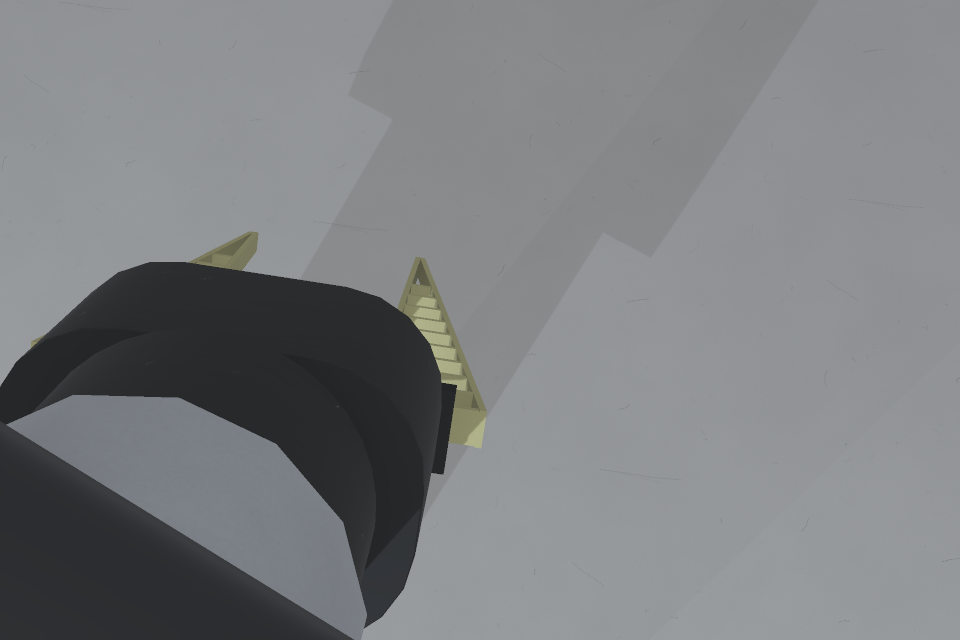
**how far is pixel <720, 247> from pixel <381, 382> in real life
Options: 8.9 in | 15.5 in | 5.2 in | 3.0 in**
15.5 in

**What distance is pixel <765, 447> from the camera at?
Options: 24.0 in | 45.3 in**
24.0 in

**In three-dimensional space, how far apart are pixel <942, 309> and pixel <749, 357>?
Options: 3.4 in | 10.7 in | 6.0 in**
3.4 in

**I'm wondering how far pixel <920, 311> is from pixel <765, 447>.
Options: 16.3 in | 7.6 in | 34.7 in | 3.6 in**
3.6 in

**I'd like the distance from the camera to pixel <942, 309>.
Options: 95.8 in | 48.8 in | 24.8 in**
24.8 in

